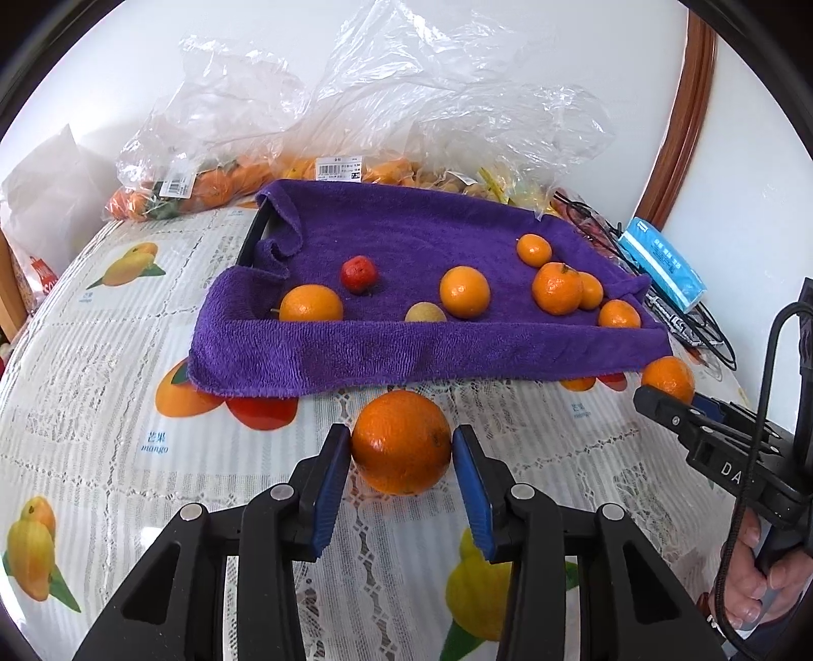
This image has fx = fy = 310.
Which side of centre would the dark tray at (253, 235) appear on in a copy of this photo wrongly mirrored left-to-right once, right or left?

right

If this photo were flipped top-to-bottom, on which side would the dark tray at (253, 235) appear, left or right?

left

